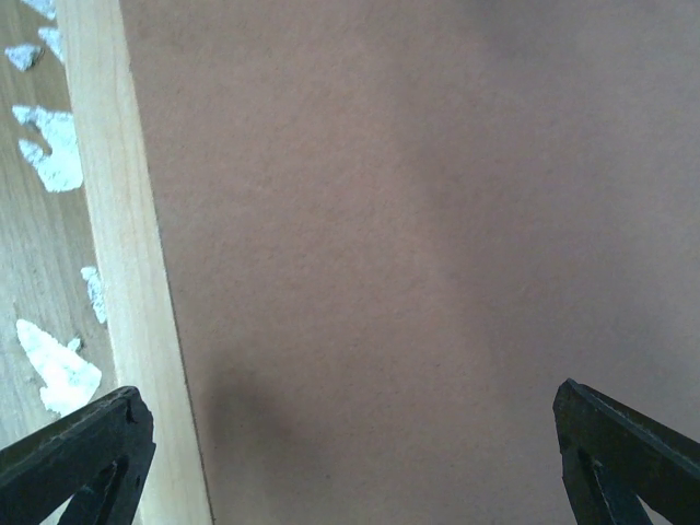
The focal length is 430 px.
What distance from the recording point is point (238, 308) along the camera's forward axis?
12.6cm

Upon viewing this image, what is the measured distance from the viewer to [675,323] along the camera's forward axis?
0.529 ft

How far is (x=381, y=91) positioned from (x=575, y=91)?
7.9cm

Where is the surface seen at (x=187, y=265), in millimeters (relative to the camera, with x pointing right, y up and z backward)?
(-48, 0, -125)

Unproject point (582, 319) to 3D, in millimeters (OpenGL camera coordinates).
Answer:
(83, -20, -153)

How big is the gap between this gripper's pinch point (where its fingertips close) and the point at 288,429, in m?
0.040

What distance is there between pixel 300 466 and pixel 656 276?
0.147 metres

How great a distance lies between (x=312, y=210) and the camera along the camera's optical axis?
0.136m

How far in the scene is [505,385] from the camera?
0.145m

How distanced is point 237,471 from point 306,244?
70mm

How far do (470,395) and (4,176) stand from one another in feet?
0.553

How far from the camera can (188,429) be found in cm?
12.0

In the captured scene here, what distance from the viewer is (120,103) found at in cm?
12.6

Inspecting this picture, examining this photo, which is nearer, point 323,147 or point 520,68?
point 323,147

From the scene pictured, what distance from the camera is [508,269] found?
0.149 metres

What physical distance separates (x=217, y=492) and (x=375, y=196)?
0.100 metres

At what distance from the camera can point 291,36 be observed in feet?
0.451

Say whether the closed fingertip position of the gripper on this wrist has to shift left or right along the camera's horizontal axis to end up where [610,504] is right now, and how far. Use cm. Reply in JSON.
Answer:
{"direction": "right", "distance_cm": 4.8}

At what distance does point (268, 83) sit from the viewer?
13.5 cm

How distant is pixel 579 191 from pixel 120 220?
0.155m

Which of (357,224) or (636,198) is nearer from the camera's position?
(357,224)

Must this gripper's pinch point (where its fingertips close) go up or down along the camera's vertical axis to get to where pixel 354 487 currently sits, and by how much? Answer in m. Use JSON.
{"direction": "down", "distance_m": 0.036}

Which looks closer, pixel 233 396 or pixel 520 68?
pixel 233 396

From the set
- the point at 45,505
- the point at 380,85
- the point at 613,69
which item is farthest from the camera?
the point at 613,69

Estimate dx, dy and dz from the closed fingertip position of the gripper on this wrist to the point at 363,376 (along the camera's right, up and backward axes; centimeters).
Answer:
(0.3, -0.2, -3.9)

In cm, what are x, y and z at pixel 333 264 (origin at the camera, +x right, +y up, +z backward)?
(-0.6, 0.0, -13.6)

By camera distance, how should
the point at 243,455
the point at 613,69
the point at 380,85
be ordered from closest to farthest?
1. the point at 243,455
2. the point at 380,85
3. the point at 613,69
